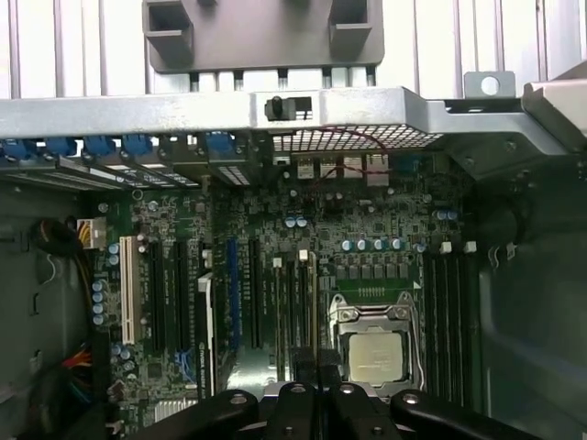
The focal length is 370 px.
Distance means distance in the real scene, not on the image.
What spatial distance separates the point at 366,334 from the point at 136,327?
0.608 ft

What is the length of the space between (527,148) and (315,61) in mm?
201

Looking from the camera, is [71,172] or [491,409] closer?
[71,172]

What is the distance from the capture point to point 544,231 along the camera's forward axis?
8.86 inches

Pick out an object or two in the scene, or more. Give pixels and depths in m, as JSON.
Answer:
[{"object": "CPU socket", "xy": [372, 356], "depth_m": 0.295}]

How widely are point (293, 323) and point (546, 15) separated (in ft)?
1.18

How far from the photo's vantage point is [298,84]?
0.33 meters

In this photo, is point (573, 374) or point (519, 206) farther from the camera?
point (519, 206)

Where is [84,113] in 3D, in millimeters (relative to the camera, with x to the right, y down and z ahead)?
(-87, -47, 152)

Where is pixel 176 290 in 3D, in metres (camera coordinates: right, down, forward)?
(-0.094, 0.053, 0.295)

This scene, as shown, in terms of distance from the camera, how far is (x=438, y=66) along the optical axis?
0.33 metres

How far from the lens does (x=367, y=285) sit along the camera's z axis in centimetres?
30.3

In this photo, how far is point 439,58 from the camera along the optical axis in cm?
32.7

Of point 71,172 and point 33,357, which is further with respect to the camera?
point 33,357

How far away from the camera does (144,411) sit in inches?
11.76

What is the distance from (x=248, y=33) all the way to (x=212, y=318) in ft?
0.81

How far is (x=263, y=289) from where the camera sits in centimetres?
30.2

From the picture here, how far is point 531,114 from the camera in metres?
0.17
